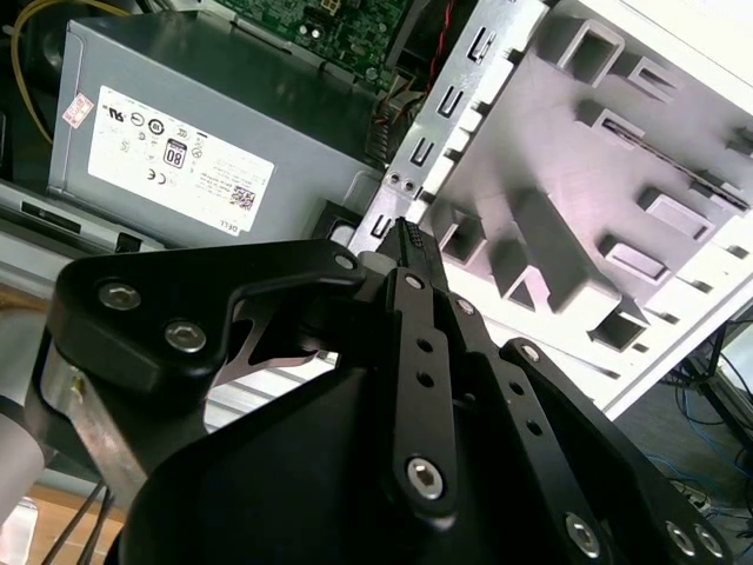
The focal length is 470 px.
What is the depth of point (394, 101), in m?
0.280
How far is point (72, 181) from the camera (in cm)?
21.4
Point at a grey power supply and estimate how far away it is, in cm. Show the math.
Location: (200, 135)
Opposite edges: (58, 114), (364, 149)
Size in the image = sqrt((364 - 58)**2 + (149 - 114)**2) = 308 px
True size ~ 13.3 cm
Depth = focal length * true size / size in the image = 470 * 13.3 / 308 = 20.3 cm
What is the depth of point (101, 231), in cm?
21.8
